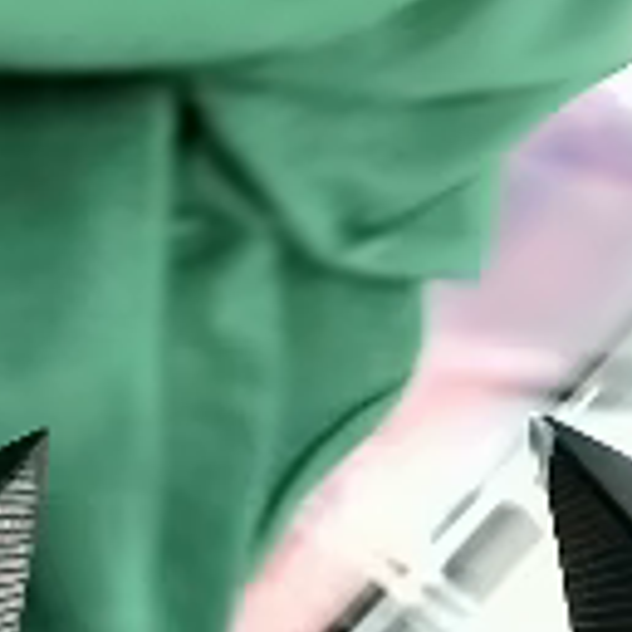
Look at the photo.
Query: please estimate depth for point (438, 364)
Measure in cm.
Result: I'd estimate 37.0 cm.
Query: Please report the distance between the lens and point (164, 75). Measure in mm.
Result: The depth is 265 mm.
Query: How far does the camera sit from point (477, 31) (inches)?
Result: Maybe 12.5 in.
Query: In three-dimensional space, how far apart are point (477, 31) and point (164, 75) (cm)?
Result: Best guess: 9.7 cm.
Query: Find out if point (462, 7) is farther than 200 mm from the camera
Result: Yes.
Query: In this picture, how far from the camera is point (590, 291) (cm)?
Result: It's 40.8 cm away.
